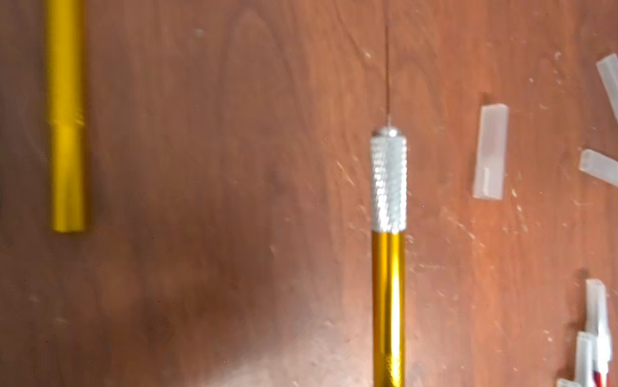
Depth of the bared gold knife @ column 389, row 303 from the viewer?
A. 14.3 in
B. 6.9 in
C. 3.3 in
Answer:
C
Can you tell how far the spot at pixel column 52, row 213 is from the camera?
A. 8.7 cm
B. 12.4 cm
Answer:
B
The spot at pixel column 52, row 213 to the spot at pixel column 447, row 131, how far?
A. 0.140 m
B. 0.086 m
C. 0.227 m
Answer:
A
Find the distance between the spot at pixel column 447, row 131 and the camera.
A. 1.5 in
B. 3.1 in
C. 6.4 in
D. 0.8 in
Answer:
C
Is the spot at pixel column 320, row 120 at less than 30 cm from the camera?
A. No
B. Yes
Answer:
B
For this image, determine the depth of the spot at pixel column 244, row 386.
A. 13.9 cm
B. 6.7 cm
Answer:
A
